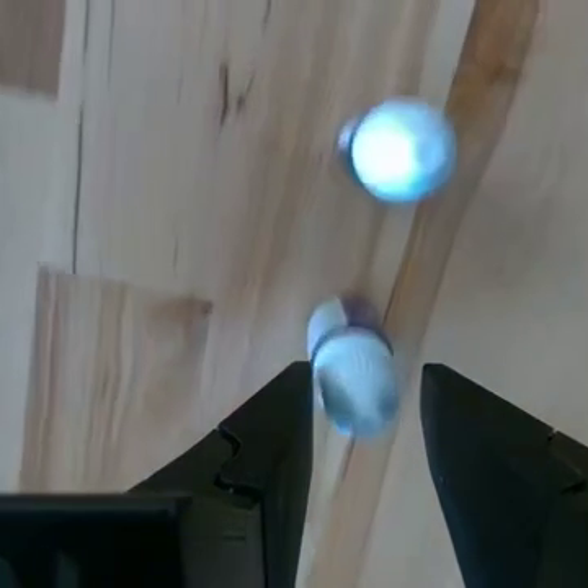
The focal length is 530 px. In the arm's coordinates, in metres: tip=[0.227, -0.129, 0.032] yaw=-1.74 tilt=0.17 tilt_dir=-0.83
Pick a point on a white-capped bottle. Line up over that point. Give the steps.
White-capped bottle: pixel (353, 374)
Going straight down, the gripper lands at: (376, 392)
Error right in the image ≈ -0.005 m
Error up in the image ≈ 0.003 m
Image right, in the arm's axes = (cos(yaw), sin(yaw)) = (cos(-1.74), sin(-1.74)) = (-0.168, -0.986)
Image up, in the arm's axes = (-sin(yaw), cos(yaw)) = (0.986, -0.168)
Move = error right * image right + error up * image up = -0.005 * (-0.168, -0.986) + 0.003 * (0.986, -0.168) = (0.004, 0.004) m
Target = tip + move = (0.227, -0.129) + (0.004, 0.004) = (0.231, -0.125) m
Distance to move = sqrt(0.004^2 + 0.004^2) = 0.006 m
Lined up to begin with (within 0.02 m)? 0.006 < 0.02, so yes
